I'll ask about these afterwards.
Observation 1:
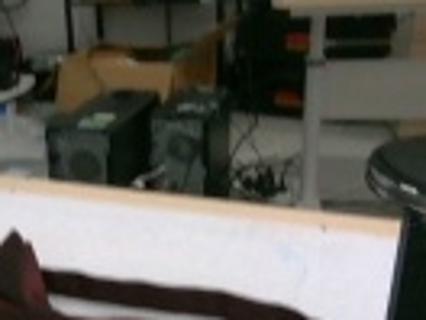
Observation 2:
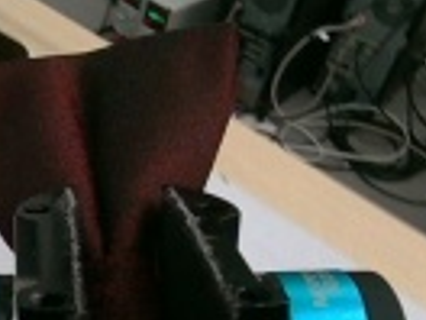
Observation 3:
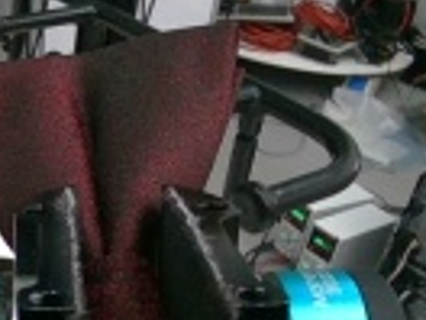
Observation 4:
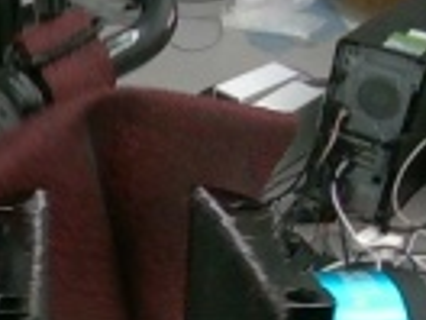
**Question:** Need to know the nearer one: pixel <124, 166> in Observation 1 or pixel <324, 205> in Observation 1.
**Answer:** Pixel <124, 166> in Observation 1

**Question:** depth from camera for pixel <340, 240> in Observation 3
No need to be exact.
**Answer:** Around 1.6 m

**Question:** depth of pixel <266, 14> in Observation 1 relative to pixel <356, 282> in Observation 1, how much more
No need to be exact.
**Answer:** Around 2.6 m

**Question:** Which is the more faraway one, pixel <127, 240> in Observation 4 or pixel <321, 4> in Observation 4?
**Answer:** Pixel <321, 4> in Observation 4

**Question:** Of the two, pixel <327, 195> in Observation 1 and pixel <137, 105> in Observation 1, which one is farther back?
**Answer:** Pixel <327, 195> in Observation 1

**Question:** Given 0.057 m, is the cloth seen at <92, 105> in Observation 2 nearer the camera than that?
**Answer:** No

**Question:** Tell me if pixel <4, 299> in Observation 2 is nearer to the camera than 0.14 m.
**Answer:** Yes

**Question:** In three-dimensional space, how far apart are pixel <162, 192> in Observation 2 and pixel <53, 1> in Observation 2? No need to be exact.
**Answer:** Around 1.9 m

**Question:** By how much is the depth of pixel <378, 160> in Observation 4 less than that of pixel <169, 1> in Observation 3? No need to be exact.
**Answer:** 0.9 m

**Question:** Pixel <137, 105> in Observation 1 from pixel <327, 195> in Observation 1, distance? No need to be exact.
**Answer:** Around 0.7 m

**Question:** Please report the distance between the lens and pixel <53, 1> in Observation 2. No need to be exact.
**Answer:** Around 1.9 m

